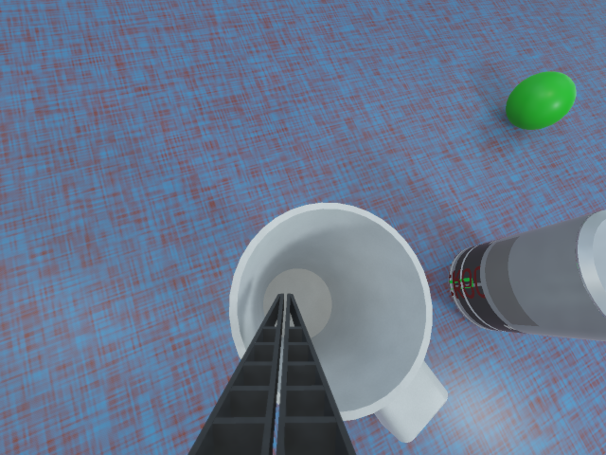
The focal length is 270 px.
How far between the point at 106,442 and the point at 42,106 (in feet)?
0.86

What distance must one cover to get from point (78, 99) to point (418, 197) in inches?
12.61

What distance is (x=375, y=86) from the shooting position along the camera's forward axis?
0.29m

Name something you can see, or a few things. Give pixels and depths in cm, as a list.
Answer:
- ball (541,100): 26.8 cm
- can (537,281): 16.3 cm
- cup (340,300): 20.1 cm

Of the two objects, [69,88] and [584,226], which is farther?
[69,88]

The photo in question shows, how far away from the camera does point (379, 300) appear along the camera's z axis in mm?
152

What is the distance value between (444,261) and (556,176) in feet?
0.61

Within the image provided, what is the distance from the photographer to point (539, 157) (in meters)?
0.30

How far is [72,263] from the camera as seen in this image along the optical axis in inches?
7.73

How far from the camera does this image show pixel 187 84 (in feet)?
0.83

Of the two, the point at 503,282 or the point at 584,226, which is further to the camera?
the point at 503,282

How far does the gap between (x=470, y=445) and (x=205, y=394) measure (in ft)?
0.67

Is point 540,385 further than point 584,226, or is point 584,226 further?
point 540,385

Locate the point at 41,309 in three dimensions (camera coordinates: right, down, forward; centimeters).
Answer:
(-18.1, 5.7, 18.5)

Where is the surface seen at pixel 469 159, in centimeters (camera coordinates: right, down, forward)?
(17.8, -7.2, 28.7)

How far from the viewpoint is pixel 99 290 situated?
0.638 feet

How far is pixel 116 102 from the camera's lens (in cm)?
23.7

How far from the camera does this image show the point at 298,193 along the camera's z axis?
0.795ft
